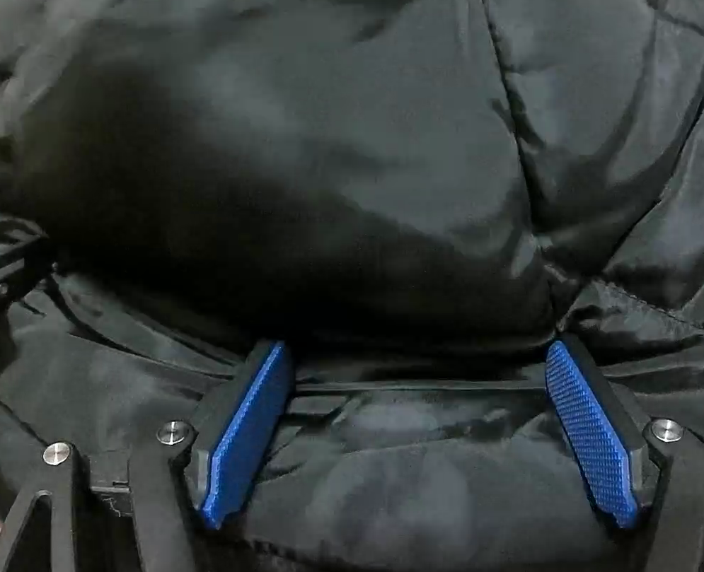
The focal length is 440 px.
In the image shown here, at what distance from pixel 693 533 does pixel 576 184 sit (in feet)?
0.321

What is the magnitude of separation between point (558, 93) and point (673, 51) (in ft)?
0.203

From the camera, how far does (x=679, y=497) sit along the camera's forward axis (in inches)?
1.96

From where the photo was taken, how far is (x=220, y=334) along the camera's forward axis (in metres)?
0.121

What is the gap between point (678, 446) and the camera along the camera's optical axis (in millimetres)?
61

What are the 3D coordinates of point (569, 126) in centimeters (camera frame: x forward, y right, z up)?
(10.9, 6.3, 4.6)

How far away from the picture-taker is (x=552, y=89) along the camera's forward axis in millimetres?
110

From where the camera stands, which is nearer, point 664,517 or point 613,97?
point 664,517

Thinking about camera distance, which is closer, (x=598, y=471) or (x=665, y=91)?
(x=598, y=471)

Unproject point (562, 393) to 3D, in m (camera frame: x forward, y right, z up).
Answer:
(0.098, 0.052, -0.029)

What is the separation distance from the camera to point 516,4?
0.363 ft

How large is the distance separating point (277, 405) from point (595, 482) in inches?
2.98

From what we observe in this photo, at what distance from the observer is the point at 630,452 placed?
6.3 cm

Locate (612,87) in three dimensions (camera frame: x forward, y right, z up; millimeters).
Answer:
(108, 81, 61)

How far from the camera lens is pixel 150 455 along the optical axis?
2.87 inches

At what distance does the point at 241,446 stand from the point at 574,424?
7.4cm

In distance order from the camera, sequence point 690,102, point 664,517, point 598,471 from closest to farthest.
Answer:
point 664,517
point 598,471
point 690,102

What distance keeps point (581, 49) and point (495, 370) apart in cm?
10.4

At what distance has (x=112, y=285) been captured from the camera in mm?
117

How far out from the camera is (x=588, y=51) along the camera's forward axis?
0.108 metres

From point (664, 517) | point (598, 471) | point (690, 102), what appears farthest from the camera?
point (690, 102)

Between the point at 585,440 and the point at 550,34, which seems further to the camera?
the point at 550,34

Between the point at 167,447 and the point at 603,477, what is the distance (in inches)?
3.32
